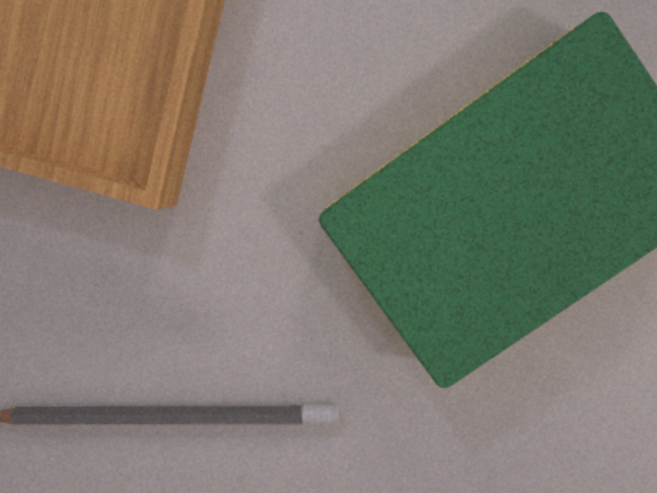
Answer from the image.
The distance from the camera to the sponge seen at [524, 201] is 182 mm.
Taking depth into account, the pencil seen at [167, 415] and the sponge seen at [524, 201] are 152 mm apart.
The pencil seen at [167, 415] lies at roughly 225 mm from the camera.
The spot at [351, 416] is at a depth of 227 mm.
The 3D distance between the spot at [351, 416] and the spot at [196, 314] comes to 72 mm.
